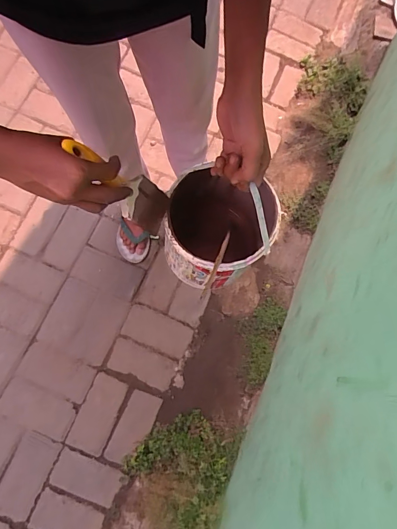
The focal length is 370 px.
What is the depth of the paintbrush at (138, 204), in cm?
46.9
